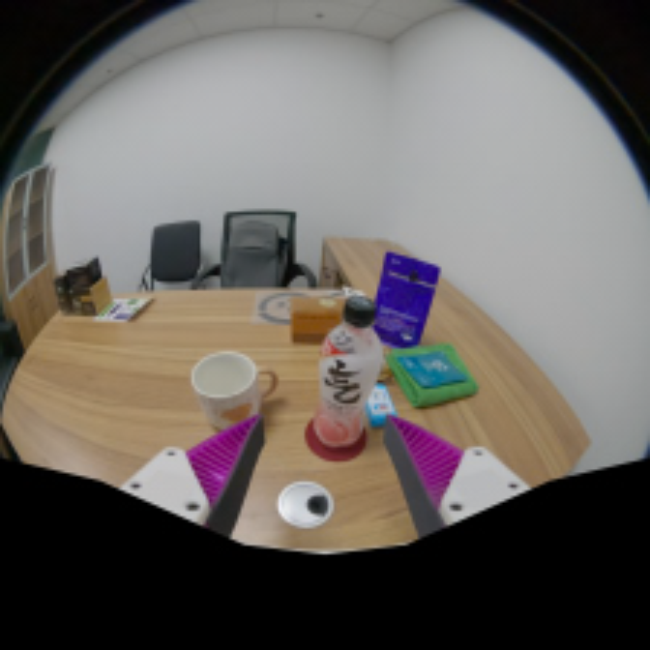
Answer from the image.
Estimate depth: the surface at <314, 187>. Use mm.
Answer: about 1540mm
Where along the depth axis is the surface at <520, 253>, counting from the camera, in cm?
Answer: about 61.7cm
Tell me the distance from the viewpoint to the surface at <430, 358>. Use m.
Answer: about 0.477m
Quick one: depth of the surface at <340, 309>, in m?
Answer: about 0.519m
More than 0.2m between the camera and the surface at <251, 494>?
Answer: yes
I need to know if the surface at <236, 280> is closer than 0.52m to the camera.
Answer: no
